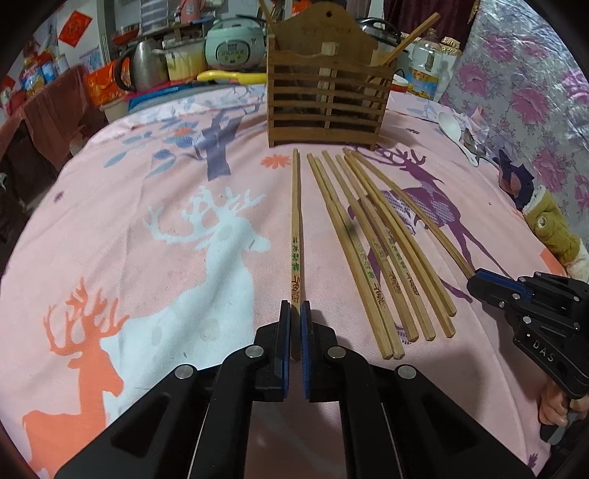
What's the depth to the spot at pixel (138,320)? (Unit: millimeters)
114 mm.
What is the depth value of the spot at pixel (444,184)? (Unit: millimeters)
231 mm.
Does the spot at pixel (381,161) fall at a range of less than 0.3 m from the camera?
Yep.
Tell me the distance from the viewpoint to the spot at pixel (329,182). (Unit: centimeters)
20.5 cm.
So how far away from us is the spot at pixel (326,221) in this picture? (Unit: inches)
7.0 in.
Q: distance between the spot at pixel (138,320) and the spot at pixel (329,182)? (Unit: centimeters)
19.4 cm.
